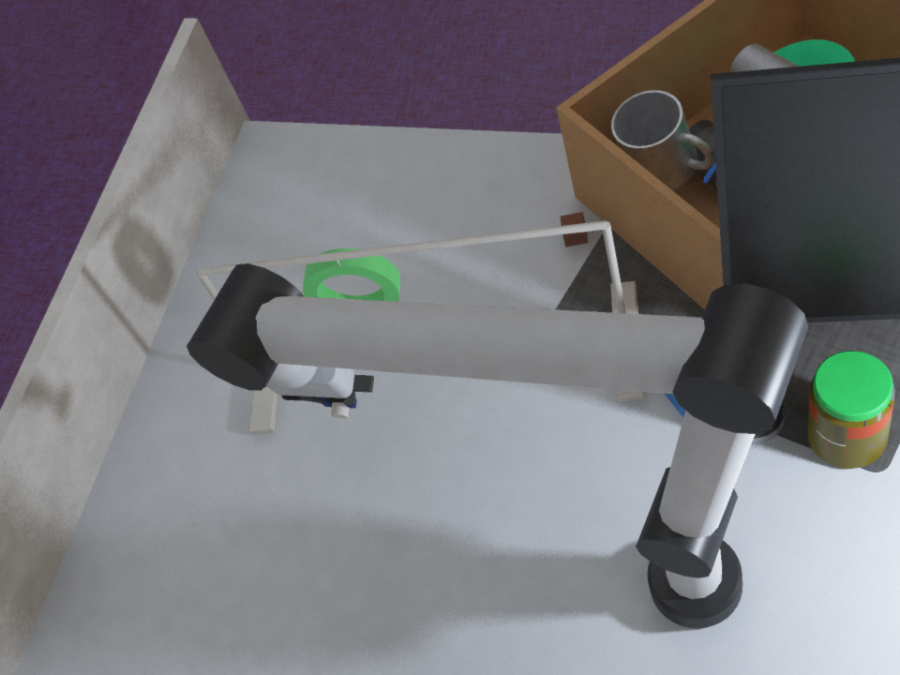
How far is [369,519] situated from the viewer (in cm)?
142.1

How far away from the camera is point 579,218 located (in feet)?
5.08

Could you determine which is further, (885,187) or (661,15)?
(661,15)

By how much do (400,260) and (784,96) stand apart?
67.1 cm

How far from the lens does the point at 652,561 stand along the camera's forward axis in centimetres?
117.5

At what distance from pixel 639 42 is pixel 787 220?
147.3 centimetres

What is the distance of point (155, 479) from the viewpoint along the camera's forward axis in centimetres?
151.3

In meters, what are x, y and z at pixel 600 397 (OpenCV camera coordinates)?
(0.174, 0.070, 1.440)

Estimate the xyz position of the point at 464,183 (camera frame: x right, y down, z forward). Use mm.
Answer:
(19, -205, 1657)

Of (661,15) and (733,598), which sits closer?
(733,598)

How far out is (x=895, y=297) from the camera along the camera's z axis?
1277mm

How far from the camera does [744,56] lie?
1.45 metres

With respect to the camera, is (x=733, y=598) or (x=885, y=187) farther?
(x=733, y=598)

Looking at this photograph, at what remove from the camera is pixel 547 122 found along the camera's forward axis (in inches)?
98.75

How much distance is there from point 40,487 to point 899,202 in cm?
97.2

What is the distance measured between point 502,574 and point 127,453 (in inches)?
19.97

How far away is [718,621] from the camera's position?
4.141 feet
